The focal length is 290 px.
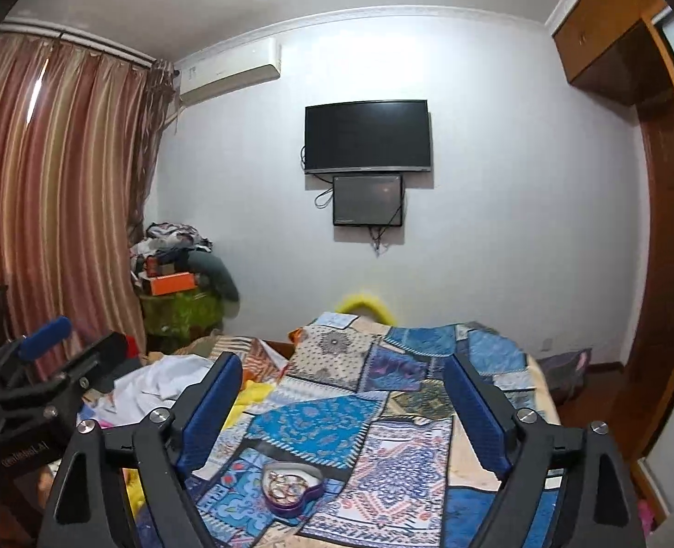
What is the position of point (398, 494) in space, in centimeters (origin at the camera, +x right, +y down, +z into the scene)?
(8.5, 30.4, 30.2)

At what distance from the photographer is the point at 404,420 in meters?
0.515

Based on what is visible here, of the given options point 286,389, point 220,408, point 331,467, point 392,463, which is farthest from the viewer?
point 286,389

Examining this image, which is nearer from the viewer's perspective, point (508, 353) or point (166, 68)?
point (508, 353)

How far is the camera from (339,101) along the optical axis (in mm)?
1547

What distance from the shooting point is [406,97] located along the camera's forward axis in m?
1.448

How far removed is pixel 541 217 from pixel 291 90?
69.63 inches

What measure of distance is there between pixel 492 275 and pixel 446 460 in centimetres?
139.2

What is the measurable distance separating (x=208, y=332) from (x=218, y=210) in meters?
0.846

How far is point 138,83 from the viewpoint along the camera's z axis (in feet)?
4.859

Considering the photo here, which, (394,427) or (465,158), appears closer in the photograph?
(394,427)

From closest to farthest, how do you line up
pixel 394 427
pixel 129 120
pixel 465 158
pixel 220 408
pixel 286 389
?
1. pixel 220 408
2. pixel 394 427
3. pixel 286 389
4. pixel 465 158
5. pixel 129 120

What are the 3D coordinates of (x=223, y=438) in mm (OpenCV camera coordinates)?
(-226, 323, 464)

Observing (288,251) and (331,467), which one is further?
(288,251)

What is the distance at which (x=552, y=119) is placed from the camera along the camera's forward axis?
48.08 inches

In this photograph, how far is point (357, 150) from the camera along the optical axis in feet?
4.953

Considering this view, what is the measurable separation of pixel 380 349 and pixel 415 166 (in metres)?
1.049

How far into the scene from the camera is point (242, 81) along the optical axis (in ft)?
5.345

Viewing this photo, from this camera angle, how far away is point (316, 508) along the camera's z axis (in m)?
0.313

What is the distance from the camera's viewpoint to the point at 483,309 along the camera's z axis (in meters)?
1.552

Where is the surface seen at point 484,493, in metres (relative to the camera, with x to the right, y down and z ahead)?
(0.212, 0.313, 0.277)

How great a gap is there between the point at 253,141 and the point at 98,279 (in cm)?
138.7

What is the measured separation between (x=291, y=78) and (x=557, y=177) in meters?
1.828
